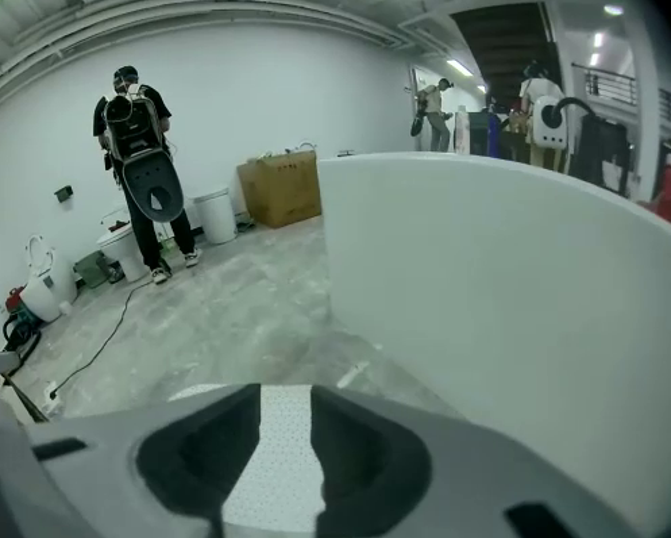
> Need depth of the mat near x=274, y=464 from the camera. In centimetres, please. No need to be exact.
about 34 centimetres
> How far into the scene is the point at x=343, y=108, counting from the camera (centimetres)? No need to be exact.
about 260 centimetres
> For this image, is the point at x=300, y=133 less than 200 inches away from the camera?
yep
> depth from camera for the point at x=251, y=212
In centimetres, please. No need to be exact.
about 212 centimetres
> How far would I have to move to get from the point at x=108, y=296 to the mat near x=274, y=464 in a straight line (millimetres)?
about 1806 millimetres
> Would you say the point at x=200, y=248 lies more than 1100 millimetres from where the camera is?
yep
